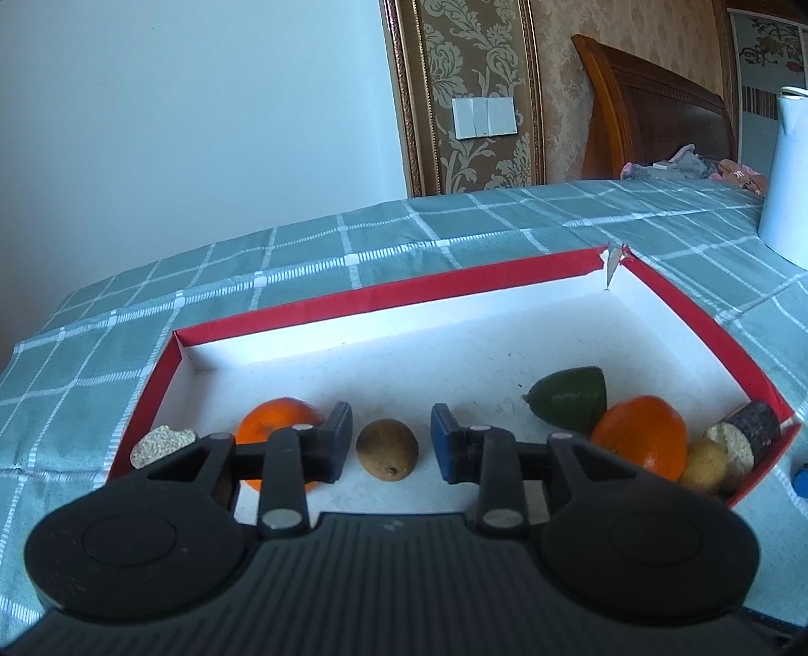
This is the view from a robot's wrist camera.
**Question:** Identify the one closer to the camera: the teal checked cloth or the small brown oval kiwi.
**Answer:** The small brown oval kiwi

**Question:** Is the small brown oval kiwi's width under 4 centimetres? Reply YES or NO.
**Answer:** YES

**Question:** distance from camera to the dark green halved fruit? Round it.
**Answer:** 15 centimetres

